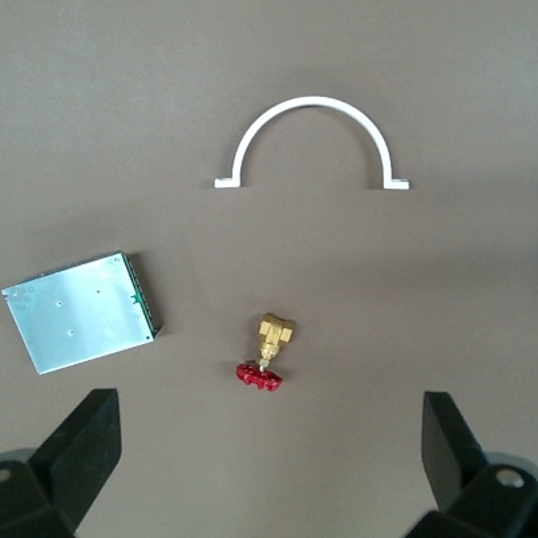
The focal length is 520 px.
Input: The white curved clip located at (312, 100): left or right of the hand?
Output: right
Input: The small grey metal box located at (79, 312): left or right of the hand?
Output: left
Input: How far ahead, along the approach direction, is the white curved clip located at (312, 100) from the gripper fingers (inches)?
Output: approximately 14.1 in
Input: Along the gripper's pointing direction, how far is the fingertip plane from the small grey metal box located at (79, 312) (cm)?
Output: approximately 35.7 cm
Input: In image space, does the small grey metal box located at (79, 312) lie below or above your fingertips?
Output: above
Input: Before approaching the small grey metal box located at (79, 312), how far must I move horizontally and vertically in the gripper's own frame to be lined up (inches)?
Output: left: 8.7 in; down: 2.3 in
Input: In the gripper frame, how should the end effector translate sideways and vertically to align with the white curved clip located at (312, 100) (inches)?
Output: right: 0.8 in; up: 6.1 in
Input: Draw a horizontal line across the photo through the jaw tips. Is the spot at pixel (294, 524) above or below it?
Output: below
